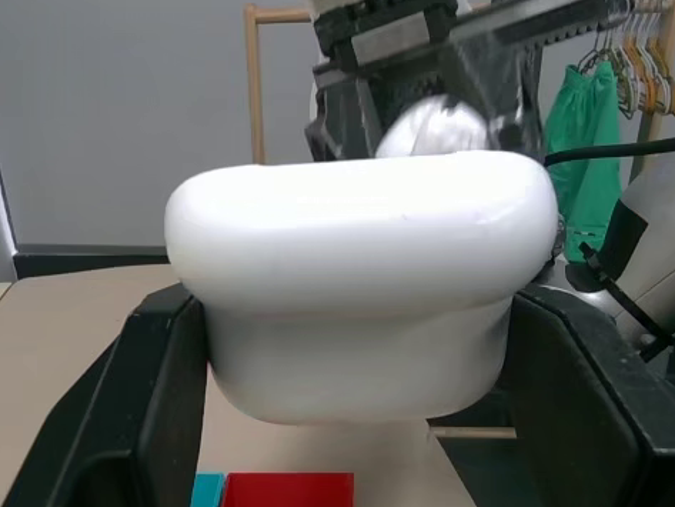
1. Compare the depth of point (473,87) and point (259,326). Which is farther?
Point (473,87).
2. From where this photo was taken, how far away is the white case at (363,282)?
7.6 cm.
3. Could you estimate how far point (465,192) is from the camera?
7.6 cm.
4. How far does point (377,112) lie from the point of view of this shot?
16.6 cm.
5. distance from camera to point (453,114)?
14.1 cm.
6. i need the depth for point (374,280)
7.6 cm.
